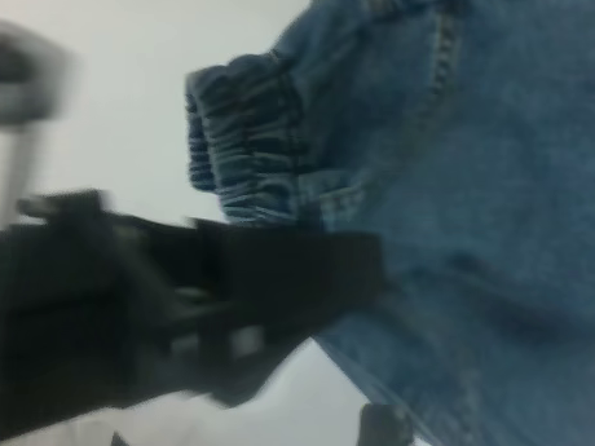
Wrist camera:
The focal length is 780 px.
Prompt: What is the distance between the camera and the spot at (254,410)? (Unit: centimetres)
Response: I'd say 48.8 centimetres.

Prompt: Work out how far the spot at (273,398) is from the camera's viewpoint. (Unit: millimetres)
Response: The depth is 472 millimetres.

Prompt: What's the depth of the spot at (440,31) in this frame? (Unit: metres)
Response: Depth: 0.348 metres.

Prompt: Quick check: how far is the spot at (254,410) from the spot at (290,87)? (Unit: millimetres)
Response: Roughly 213 millimetres.

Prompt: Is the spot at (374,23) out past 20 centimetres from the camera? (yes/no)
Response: yes

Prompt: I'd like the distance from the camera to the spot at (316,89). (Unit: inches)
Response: The camera is 15.0 inches from the spot at (316,89).

